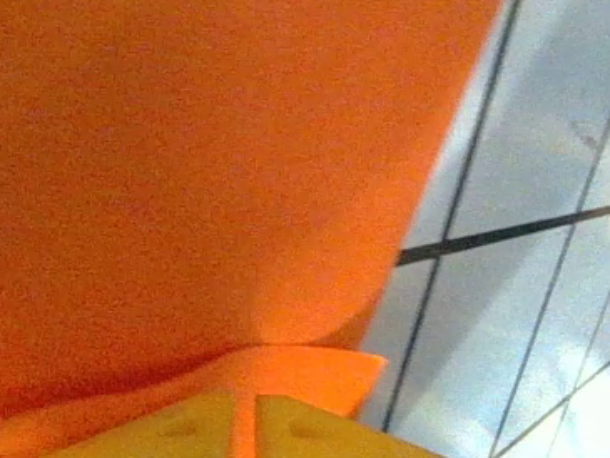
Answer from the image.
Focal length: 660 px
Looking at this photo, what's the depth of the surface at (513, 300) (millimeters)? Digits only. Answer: 216
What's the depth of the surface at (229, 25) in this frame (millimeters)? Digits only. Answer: 82
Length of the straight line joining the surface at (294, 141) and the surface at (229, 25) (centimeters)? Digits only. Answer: 2.4
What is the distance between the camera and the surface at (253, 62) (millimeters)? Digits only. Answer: 88
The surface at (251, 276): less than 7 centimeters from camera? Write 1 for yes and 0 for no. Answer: 0
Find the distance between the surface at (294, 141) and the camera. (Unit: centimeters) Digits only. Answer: 10.1
